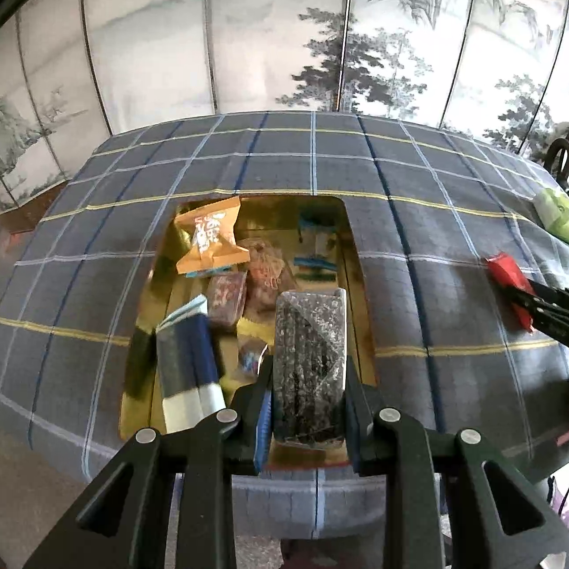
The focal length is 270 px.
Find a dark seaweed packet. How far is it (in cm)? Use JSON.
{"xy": [310, 347], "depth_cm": 10.0}
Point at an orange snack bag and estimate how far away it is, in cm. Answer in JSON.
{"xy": [211, 237], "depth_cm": 22.1}
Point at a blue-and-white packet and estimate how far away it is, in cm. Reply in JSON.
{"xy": [187, 366], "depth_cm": 18.2}
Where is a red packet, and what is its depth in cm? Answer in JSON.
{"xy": [505, 273], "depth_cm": 25.5}
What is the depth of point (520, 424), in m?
0.182
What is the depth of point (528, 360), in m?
0.220
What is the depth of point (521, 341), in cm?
23.1
